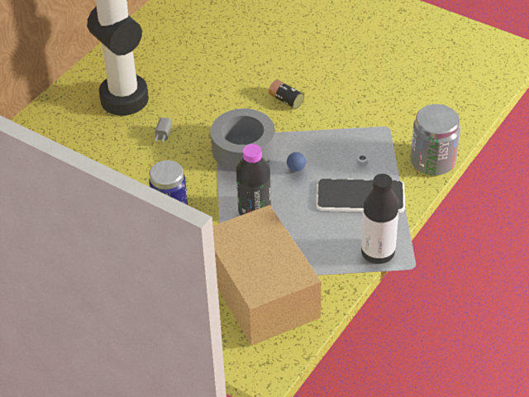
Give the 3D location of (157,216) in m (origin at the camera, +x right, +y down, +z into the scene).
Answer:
(-0.121, 0.020, 1.384)

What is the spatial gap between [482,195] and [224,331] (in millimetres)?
1370

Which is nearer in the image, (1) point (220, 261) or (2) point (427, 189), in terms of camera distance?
(1) point (220, 261)

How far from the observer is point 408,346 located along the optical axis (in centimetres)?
281.1

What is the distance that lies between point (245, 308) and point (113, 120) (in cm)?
57.3

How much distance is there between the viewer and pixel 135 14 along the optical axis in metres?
2.50

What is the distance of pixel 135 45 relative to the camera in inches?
86.36

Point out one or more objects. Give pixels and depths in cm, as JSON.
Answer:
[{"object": "battery", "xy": [286, 93], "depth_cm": 227.4}, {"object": "ball", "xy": [296, 161], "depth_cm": 214.8}]

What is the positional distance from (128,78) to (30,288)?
25.82 inches

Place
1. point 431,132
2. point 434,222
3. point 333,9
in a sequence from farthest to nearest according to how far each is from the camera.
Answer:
1. point 434,222
2. point 333,9
3. point 431,132

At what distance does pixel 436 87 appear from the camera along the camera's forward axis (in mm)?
2322

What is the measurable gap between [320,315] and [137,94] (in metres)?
0.60

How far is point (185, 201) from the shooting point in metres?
2.06

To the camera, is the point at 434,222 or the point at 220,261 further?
the point at 434,222

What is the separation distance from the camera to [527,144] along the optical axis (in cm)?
326.1

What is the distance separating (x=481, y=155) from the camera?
10.614ft

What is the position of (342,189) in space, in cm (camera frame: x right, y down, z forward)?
(13.6, -1.5, 212.8)

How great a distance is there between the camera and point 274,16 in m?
2.48
